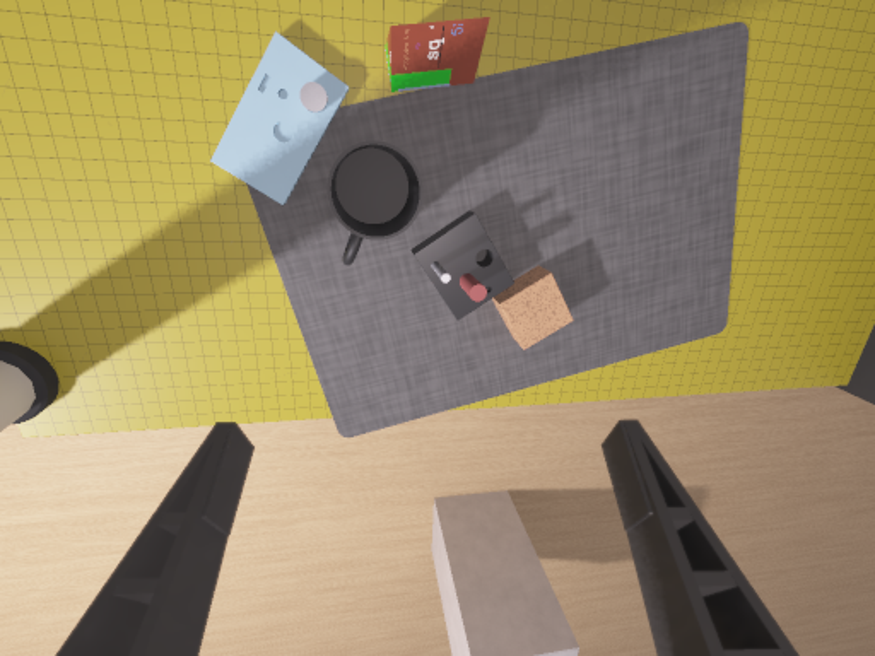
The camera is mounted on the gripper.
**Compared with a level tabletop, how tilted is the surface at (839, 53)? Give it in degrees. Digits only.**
0

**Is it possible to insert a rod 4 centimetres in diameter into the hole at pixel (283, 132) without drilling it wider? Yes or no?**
no

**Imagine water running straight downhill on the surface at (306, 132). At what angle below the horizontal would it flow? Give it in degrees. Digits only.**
0

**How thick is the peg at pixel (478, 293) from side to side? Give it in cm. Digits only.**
2

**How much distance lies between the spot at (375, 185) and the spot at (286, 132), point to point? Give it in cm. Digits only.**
10

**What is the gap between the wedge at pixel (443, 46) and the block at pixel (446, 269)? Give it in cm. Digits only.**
12

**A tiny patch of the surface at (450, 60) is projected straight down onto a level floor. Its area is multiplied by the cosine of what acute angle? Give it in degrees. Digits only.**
60

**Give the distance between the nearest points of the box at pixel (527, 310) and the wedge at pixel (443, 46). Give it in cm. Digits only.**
21

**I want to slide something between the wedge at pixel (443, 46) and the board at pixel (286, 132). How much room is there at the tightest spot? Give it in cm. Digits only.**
4

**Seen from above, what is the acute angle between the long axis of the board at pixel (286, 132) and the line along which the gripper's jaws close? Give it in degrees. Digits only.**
56

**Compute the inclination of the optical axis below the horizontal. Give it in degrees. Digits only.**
66

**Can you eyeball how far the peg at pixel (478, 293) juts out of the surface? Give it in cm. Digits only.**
5

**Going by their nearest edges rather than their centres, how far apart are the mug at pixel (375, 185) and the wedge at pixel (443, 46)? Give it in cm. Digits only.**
5

